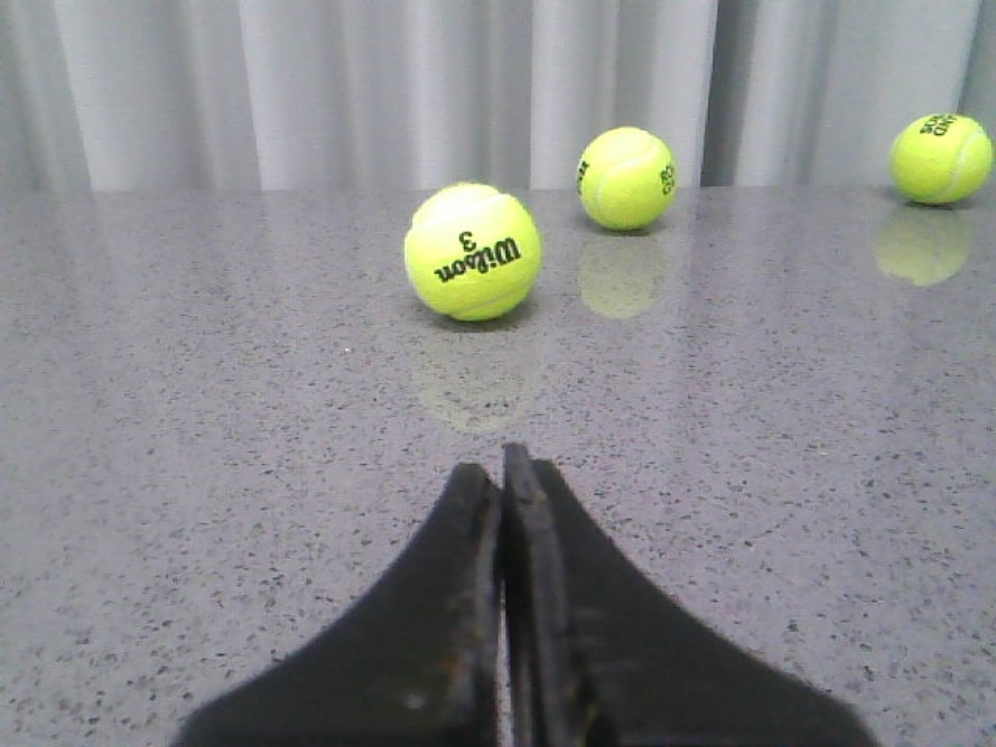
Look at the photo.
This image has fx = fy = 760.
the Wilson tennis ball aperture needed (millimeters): 69
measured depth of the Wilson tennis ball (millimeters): 359
